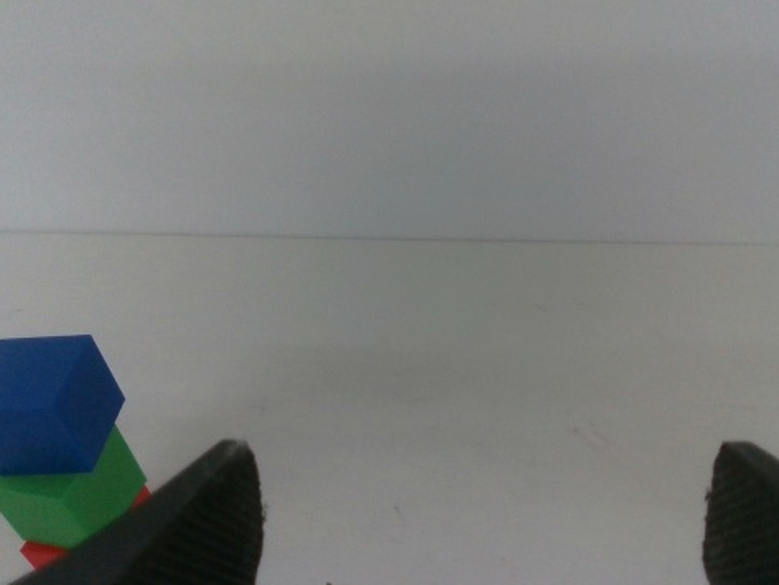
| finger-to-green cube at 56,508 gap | 333 mm |
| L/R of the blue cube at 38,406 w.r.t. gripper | left |
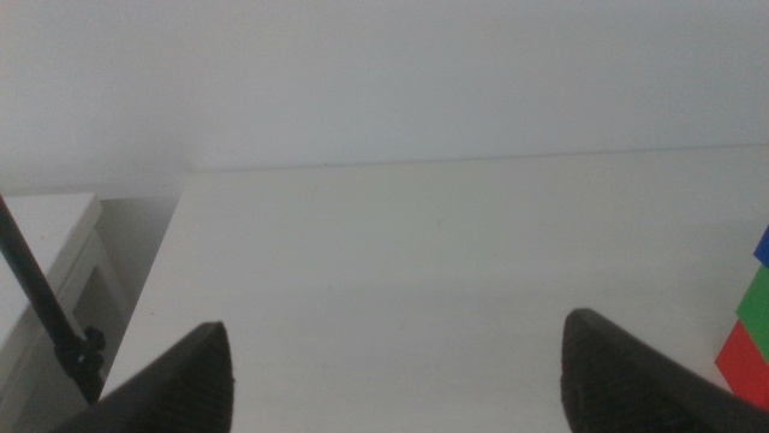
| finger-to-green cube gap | 373 mm |
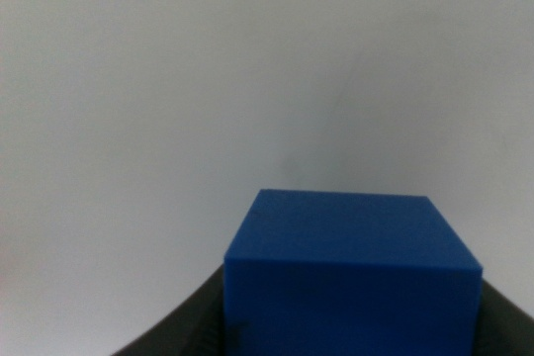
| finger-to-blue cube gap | 25 mm |
